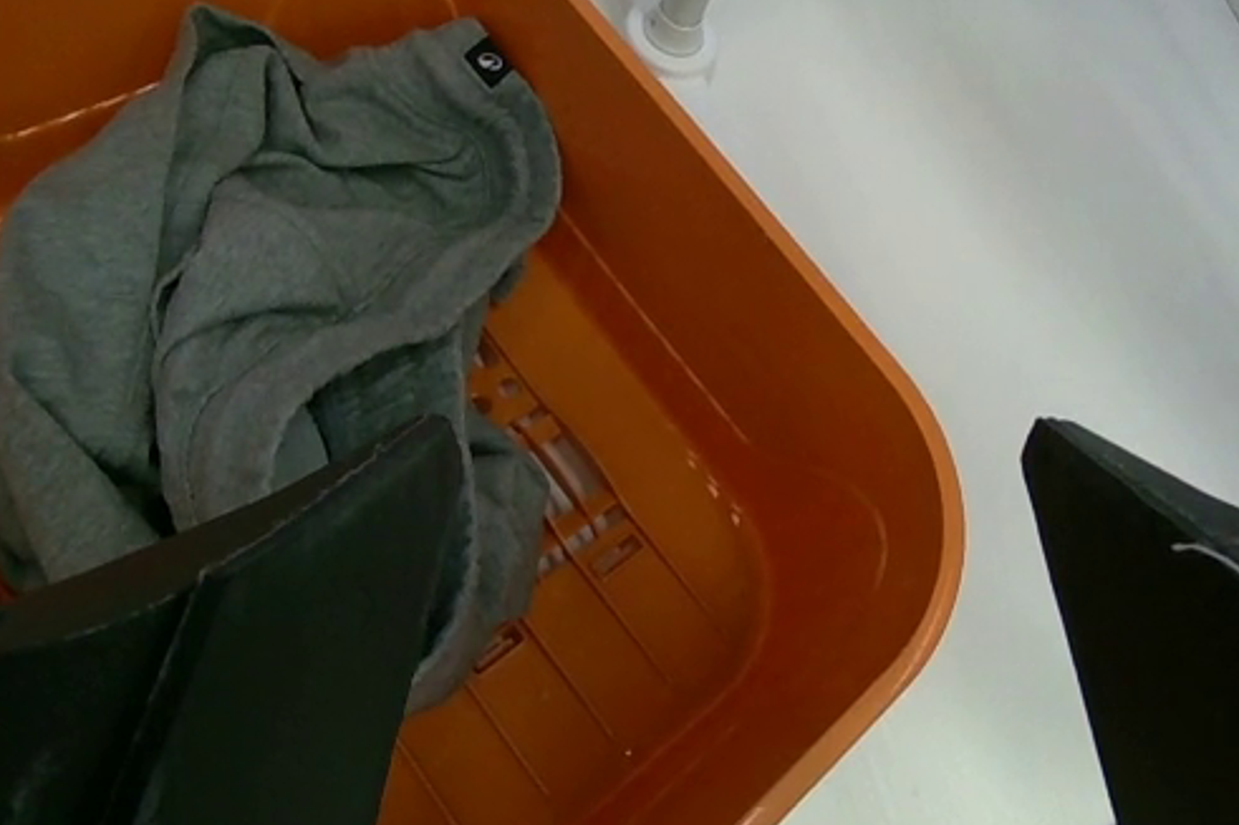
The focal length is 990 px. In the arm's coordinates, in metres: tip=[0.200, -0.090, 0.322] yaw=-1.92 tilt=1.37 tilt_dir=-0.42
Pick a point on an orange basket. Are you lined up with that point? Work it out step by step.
Orange basket: at (750, 556)
Spot straight below the gripper: (533, 685)
Error right in the picture ≈ 0.092 m
Error up in the picture ≈ 0.060 m
Picture right, in the arm's axes = (cos(yaw), sin(yaw)) = (cos(-1.92), sin(-1.92)) = (-0.342, -0.940)
Picture up, in the arm's axes = (-sin(yaw), cos(yaw)) = (0.940, -0.342)
Move = error right · picture right + error up · picture up = 0.092 · (-0.342, -0.940) + 0.060 · (0.940, -0.342) = (0.025, -0.107) m
New position = tip + move = (0.200, -0.090) + (0.025, -0.107) = (0.225, -0.197) m
Length of the move = √(0.025² + (-0.107)²) = 0.110 m
Lined up (within 0.02 m)? 0.110 ≥ 0.02, so no
